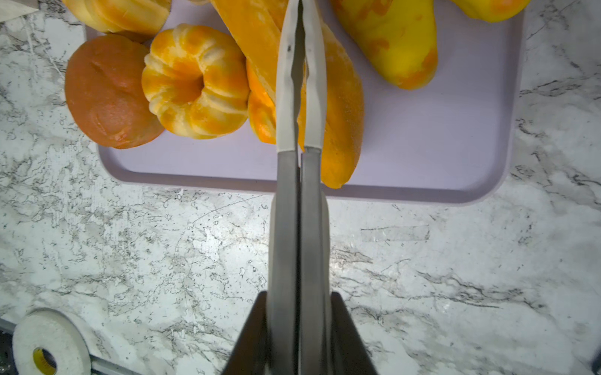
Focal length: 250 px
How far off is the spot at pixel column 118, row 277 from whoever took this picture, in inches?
12.3 in or so.
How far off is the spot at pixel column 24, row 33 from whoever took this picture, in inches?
10.6 in or so.
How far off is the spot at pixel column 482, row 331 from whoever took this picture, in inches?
9.1 in or so.
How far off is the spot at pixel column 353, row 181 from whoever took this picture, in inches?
8.8 in or so.
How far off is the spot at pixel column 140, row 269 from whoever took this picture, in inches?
11.9 in or so.
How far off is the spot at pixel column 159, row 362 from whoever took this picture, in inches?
12.9 in or so.
